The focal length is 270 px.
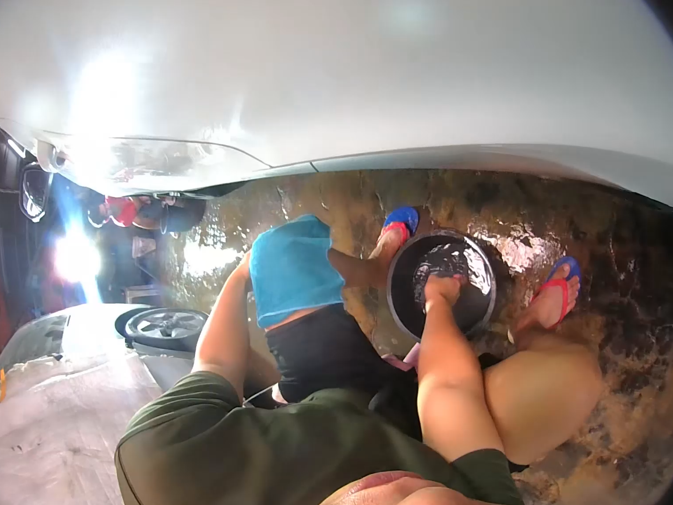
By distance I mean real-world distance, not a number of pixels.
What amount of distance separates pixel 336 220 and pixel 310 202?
0.549 ft

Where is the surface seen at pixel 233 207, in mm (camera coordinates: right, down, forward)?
(-627, -278, 1573)

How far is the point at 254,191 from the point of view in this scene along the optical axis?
141.0 centimetres

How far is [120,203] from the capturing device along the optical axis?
1.670 m

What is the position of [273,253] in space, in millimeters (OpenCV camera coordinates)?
(-117, 1, 501)

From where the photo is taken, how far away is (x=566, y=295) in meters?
0.499

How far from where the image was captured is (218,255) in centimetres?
166.3

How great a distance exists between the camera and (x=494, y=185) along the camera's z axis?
67.2 centimetres

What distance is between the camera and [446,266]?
685 millimetres

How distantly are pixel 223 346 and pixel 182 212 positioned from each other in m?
1.891

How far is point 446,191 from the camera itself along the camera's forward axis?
766 mm

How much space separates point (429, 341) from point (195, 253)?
1.961 m

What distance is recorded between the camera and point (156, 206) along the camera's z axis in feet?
6.181

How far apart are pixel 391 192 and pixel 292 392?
27.08 inches

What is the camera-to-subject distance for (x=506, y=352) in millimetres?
633

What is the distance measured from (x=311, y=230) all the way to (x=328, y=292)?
155 millimetres

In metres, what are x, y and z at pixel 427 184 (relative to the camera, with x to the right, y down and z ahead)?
(0.286, -0.213, 0.806)

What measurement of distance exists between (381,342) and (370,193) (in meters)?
0.528
